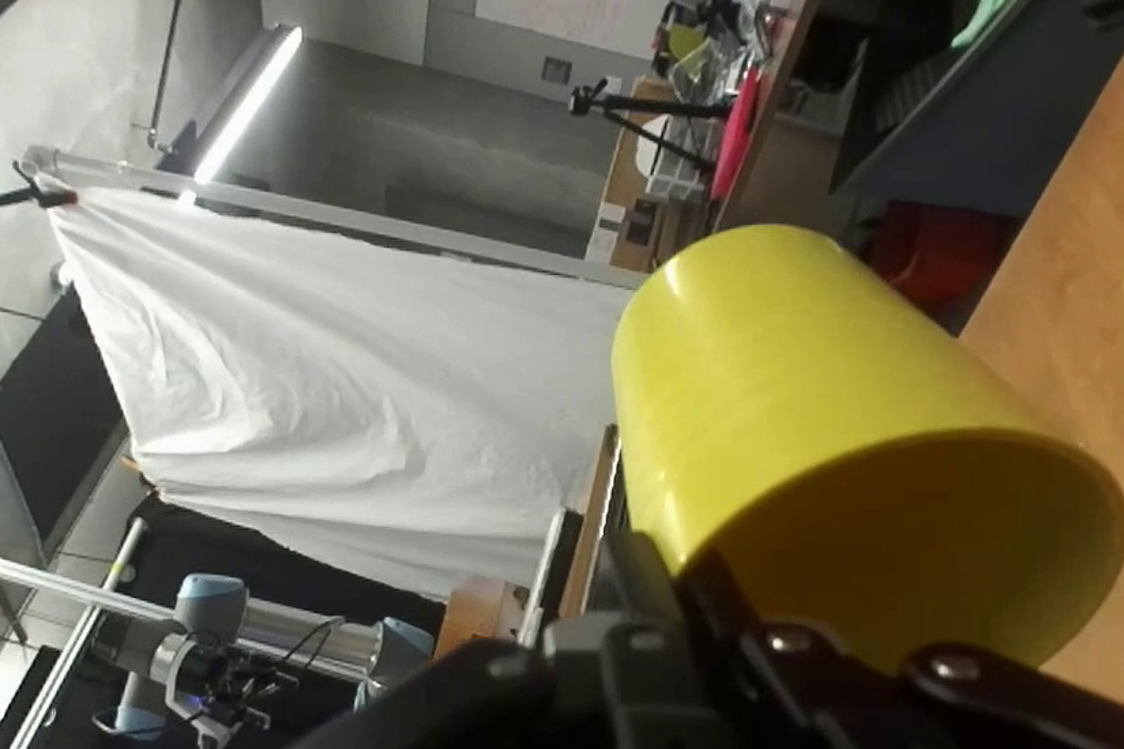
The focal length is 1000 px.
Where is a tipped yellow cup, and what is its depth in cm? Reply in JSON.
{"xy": [818, 375], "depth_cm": 15.4}
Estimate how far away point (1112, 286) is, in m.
0.53
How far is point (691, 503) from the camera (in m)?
0.15
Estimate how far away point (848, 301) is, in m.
0.17
